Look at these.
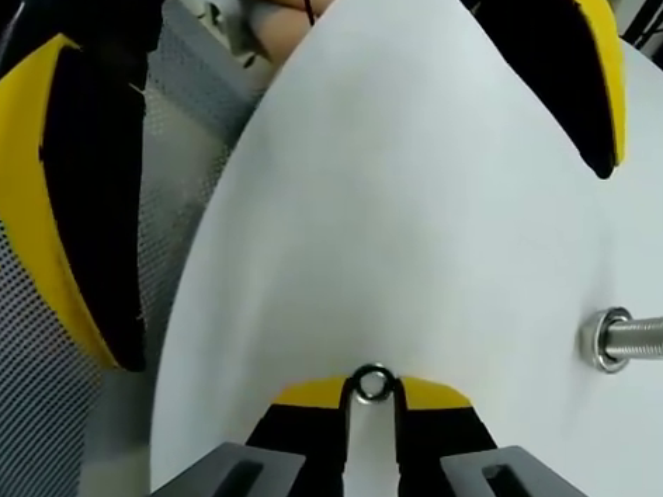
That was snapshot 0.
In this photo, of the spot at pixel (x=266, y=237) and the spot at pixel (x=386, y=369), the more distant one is the spot at pixel (x=266, y=237).
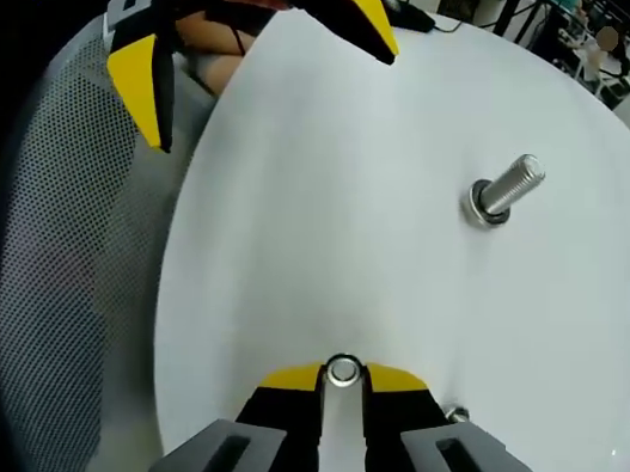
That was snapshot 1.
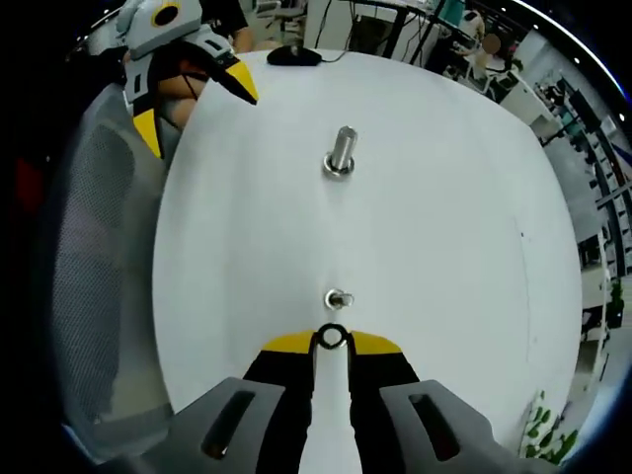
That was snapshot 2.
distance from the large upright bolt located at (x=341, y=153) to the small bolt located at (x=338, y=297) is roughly 0.142 m
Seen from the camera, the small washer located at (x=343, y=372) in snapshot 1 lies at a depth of 0.118 m.
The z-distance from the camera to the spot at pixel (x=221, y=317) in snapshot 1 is 0.147 m.
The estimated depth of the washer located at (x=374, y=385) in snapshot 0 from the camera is 0.119 m.
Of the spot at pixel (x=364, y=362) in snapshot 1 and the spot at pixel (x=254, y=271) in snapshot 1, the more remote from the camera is the spot at pixel (x=254, y=271) in snapshot 1.
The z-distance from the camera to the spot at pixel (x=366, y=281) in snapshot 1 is 0.147 m.
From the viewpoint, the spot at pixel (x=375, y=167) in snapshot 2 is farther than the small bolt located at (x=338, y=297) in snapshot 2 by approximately 0.050 m.
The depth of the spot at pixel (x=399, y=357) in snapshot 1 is 0.132 m.
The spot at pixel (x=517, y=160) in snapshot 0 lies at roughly 0.138 m from the camera.
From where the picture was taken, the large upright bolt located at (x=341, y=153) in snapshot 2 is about 0.195 m away.
